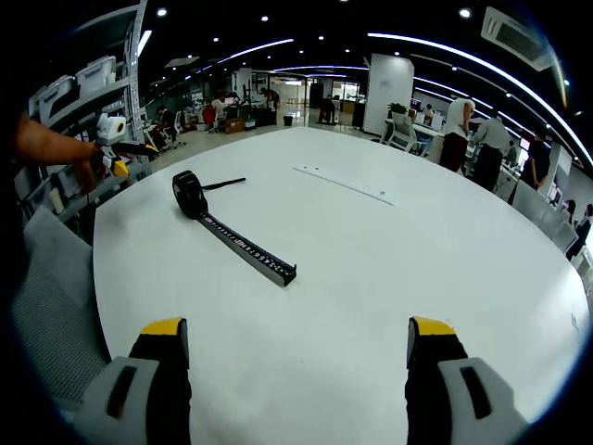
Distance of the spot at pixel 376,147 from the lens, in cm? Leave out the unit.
81.5
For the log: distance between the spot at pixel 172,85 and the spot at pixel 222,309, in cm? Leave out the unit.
695.3
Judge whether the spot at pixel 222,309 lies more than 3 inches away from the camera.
yes
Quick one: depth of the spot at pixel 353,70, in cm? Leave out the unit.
443.6
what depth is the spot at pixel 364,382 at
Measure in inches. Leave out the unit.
5.9
